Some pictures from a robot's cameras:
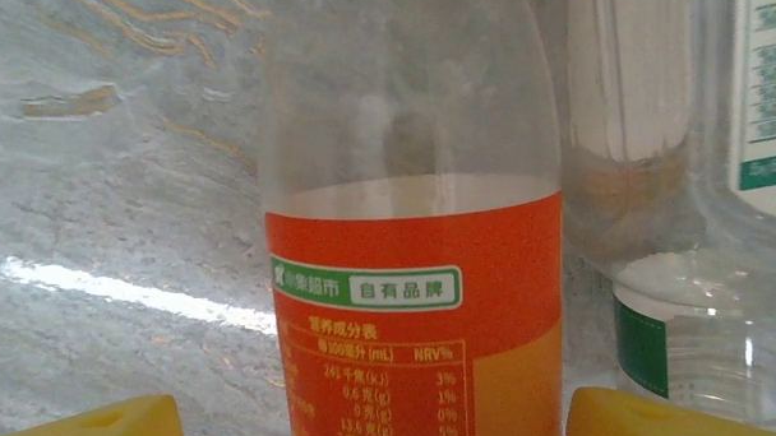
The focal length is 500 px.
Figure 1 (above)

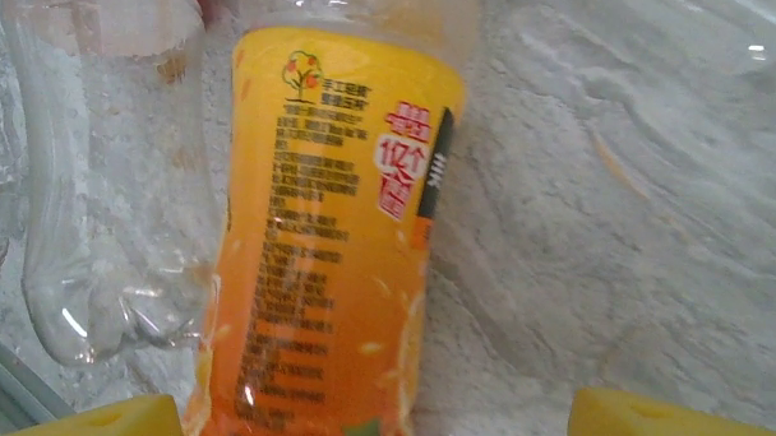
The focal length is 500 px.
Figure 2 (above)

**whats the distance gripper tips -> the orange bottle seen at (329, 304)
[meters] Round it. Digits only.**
0.03

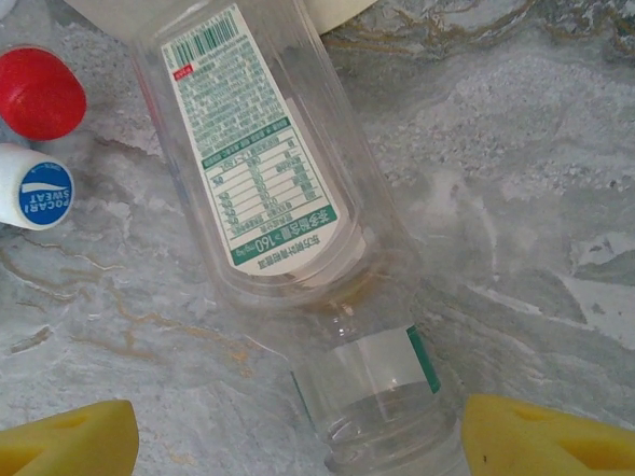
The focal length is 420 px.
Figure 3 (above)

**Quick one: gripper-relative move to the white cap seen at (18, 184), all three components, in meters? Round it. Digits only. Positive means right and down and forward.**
-0.10, -0.03, 0.08

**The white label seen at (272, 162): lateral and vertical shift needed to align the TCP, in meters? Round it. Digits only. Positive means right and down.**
-0.01, -0.05

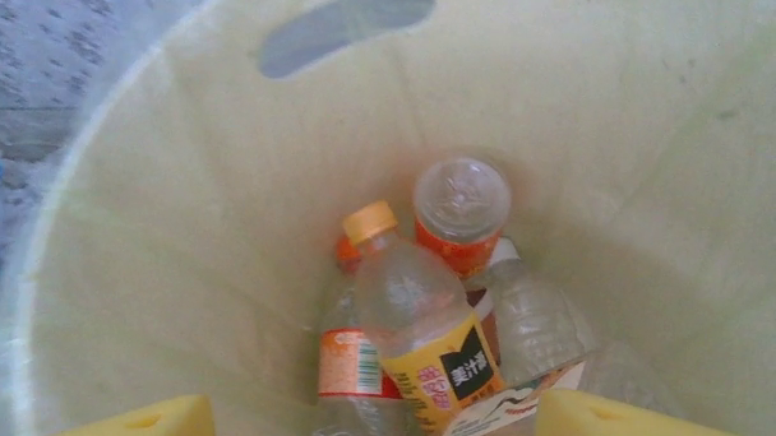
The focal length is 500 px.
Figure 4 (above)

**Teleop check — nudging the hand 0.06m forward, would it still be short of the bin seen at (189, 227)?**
yes

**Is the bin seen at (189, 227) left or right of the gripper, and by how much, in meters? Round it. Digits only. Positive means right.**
-0.08

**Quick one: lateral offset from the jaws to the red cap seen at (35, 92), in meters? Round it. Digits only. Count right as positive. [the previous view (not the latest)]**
-0.10

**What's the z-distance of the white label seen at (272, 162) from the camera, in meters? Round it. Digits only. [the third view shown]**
0.11

